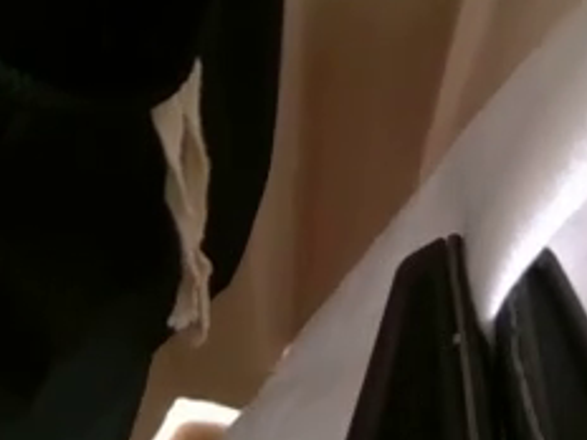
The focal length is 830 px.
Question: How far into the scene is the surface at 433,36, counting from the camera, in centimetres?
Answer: Depth: 72.2 centimetres.

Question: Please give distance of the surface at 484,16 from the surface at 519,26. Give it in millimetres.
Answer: Somewhere around 34 millimetres.

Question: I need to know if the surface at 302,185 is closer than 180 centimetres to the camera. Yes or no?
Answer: Yes

